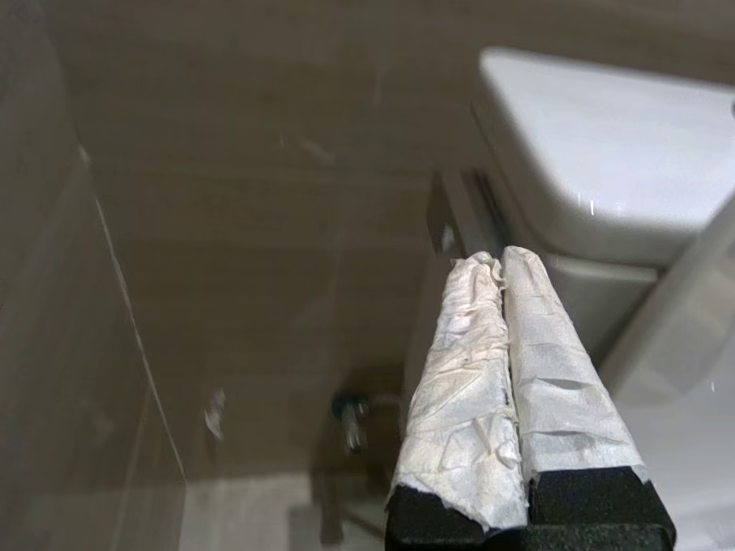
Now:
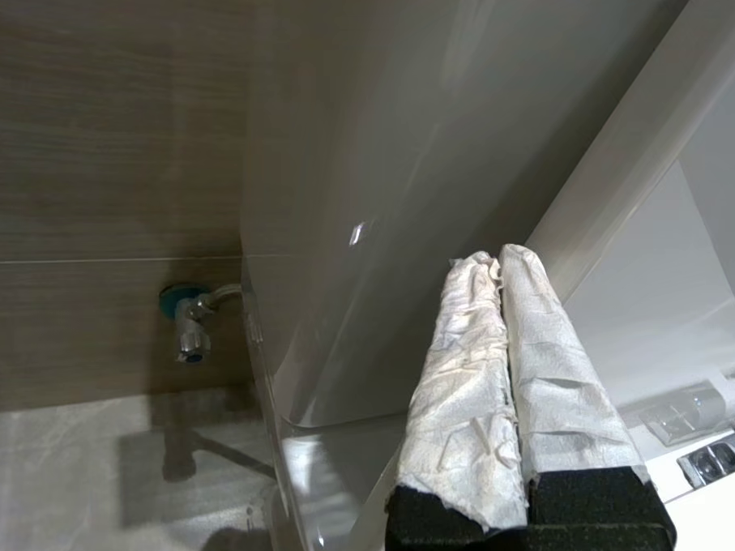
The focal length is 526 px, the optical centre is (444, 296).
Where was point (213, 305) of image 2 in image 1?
[370, 410]
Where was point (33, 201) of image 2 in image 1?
[269, 343]
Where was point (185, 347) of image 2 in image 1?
[349, 442]
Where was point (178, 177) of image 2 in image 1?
[357, 325]
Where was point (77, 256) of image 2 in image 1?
[286, 375]
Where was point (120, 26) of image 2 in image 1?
[338, 246]
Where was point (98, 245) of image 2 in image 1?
[300, 368]
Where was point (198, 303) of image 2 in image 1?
[359, 408]
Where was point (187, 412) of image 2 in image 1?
[339, 492]
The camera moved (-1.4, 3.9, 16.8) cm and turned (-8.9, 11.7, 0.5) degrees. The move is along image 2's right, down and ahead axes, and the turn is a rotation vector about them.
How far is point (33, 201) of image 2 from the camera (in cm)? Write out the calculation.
Same point in image 1: (269, 343)
Lens distortion: small
Without the rotation = (269, 343) rotated by (8.9, -11.7, -0.5) degrees = (140, 264)
Shift in x = 140 - 33 = 107 px
Pixels from centre = 140 - 444 = -304 px
Depth = (focal length * move right - pixels from centre * move ahead) / shift = (526 * (-1.4) - (-304) * 16.8) / 107 = (-736.4 - (-5107.2)) / 107 = 4370.8 / 107 = 40.8 cm
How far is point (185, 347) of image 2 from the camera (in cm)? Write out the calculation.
Same point in image 1: (349, 442)
Lens distortion: small
Without the rotation = (349, 442) rotated by (8.9, -11.7, -0.5) degrees = (238, 364)
Shift in x = 238 - 185 = 53 px
Pixels from centre = 238 - 444 = -206 px
Depth = (focal length * move right - pixels from centre * move ahead) / shift = (526 * (-1.4) - (-206) * 16.8) / 53 = (-736.4 - (-3460.8)) / 53 = 2724.4 / 53 = 51.4 cm
